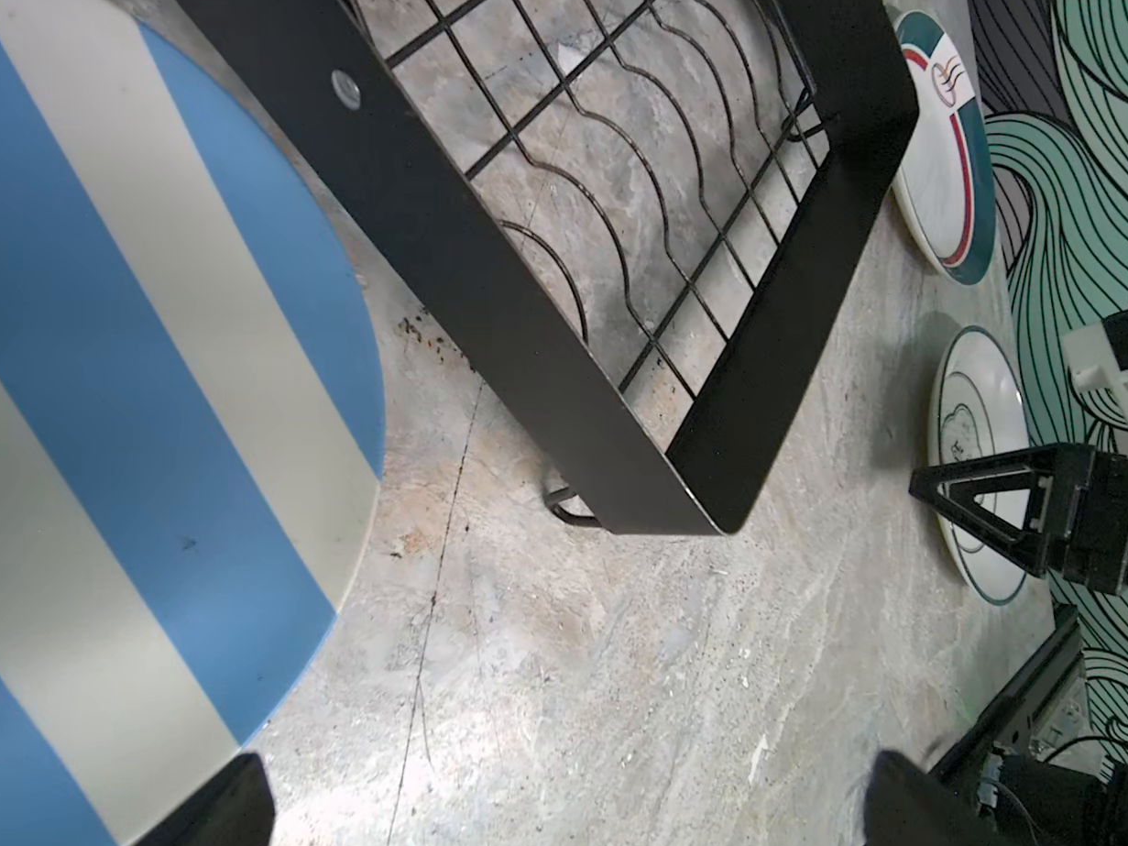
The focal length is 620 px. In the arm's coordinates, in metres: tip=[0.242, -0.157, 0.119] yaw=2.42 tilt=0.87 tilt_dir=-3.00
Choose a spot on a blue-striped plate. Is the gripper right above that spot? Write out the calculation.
Blue-striped plate: pixel (45, 392)
Spot straight below the gripper: (328, 659)
Offset right in the picture ≈ -0.070 m
Offset up in the picture ≈ 0.065 m
Picture right, in the arm's axes = (cos(yaw), sin(yaw)) = (cos(2.42), sin(2.42)) = (-0.751, 0.661)
Picture up, in the arm's axes = (-sin(yaw), cos(yaw)) = (-0.661, -0.751)
Move = offset right × picture right + offset up × picture up = -0.070 × (-0.751, 0.661) + 0.065 × (-0.661, -0.751) = (0.010, -0.095) m
New position = tip + move = (0.242, -0.157) + (0.010, -0.095) = (0.252, -0.252) m
Distance to move = √(0.010² + (-0.095)²) = 0.096 m
Lined up (within 0.02 m)? 0.096 ≥ 0.02, so no
